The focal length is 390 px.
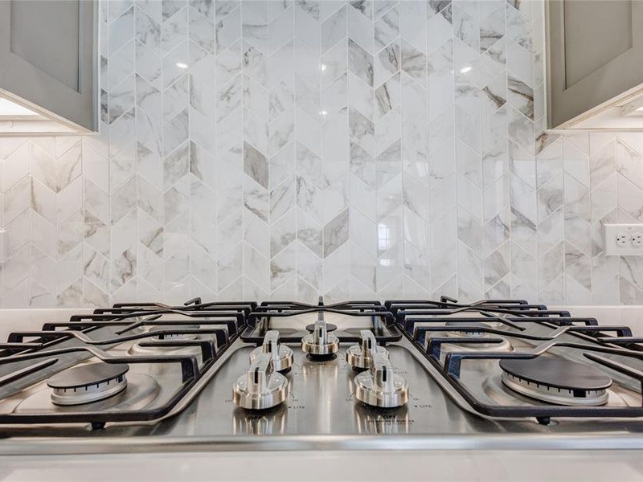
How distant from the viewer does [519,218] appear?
3.48ft

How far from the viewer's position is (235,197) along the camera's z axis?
3.48 ft

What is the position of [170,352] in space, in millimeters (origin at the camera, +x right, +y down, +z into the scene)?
(-266, 197, 687)

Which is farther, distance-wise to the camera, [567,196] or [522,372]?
[567,196]

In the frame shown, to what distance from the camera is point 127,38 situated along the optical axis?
1.07 meters

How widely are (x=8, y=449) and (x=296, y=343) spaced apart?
420 mm

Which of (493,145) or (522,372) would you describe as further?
(493,145)

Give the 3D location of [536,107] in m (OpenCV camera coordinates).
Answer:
(0.59, -0.37, 1.06)

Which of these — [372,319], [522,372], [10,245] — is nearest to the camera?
[522,372]

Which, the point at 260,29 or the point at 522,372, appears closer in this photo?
the point at 522,372

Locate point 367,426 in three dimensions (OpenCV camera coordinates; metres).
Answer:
(0.05, 0.20, 0.42)

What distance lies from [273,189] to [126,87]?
1.61 ft

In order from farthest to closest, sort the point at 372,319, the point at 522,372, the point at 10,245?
the point at 10,245 > the point at 372,319 > the point at 522,372

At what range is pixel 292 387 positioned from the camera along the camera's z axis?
526 mm

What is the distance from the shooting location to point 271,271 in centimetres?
106

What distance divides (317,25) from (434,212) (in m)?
0.60

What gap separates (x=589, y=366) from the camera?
54cm

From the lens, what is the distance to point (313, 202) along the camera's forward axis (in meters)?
1.06

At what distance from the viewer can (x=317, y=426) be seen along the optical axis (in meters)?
0.42

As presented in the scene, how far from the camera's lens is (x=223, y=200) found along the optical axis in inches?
41.7

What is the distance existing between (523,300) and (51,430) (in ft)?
3.20

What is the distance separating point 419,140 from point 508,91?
0.91 feet

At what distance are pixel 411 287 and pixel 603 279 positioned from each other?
515mm
